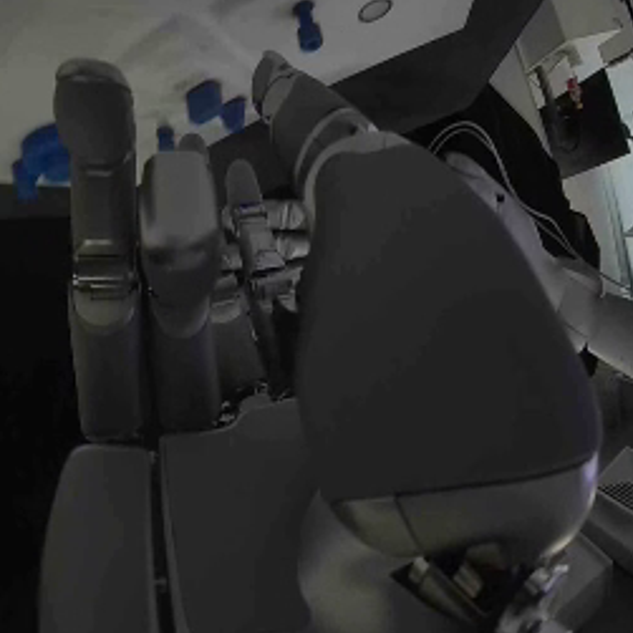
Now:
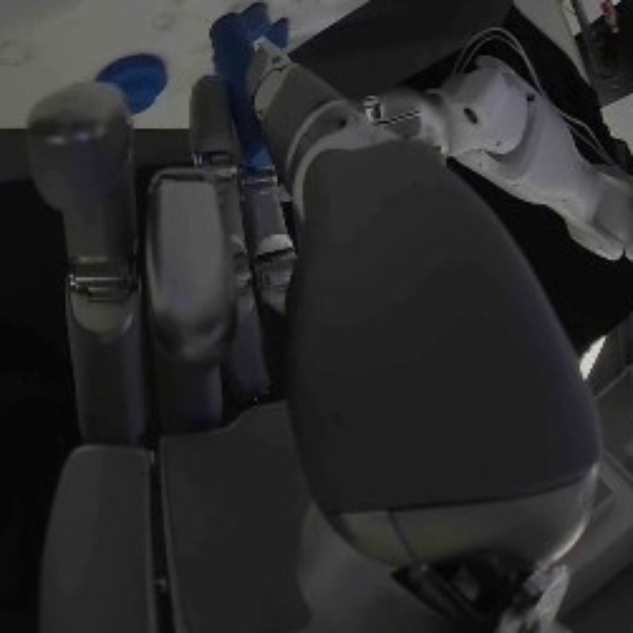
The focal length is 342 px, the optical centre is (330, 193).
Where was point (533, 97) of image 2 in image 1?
[503, 197]
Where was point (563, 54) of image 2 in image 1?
[528, 127]
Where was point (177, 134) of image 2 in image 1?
hidden
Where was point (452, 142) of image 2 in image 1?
hidden
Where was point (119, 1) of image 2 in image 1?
[43, 69]
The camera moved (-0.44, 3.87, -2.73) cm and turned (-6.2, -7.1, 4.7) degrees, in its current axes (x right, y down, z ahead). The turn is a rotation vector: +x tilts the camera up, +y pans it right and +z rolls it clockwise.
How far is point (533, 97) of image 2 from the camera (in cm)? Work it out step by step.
Same point in image 1: (503, 197)
Lens distortion: too large to triangulate
Depth by eye ≈ 40.6 cm
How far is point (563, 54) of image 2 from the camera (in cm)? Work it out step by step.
Same point in image 1: (528, 127)
Lens distortion: too large to triangulate
Depth by eye ≈ 129.1 cm
